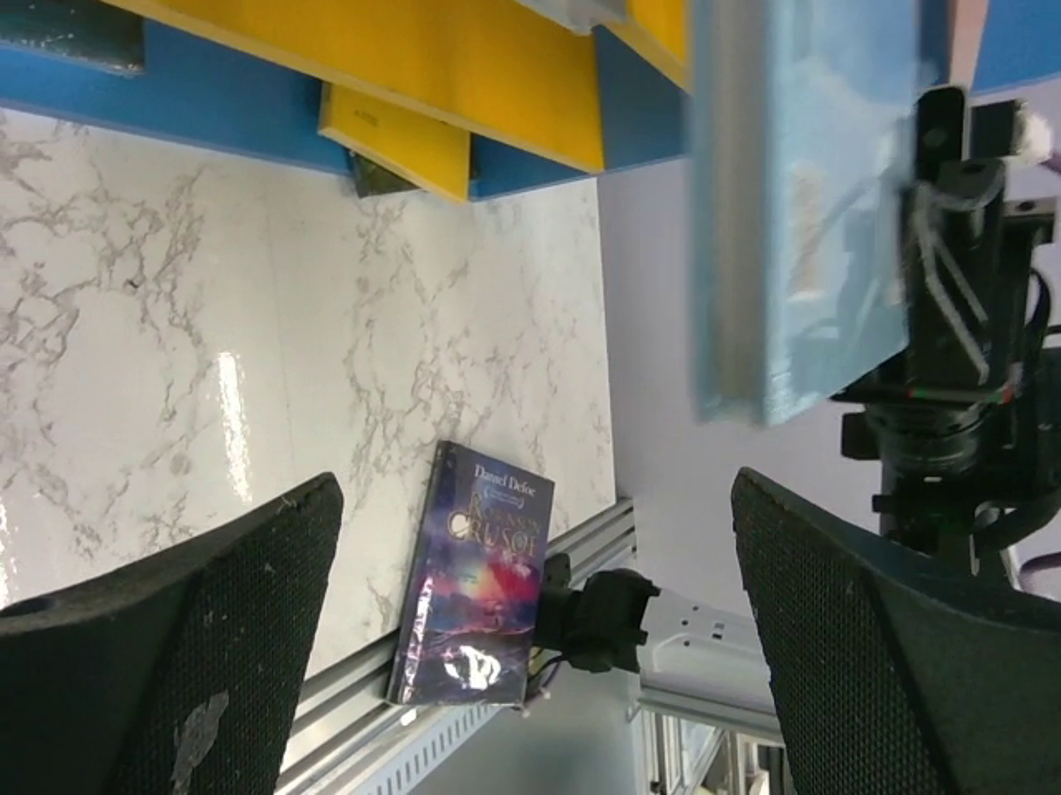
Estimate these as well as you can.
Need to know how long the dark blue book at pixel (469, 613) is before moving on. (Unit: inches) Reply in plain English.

The real-world length of the dark blue book at pixel (469, 613) comes to approximately 8.4 inches.

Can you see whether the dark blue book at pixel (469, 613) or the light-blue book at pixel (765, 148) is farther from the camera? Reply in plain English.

Checking the dark blue book at pixel (469, 613) against the light-blue book at pixel (765, 148), the farther from the camera turns out to be the dark blue book.

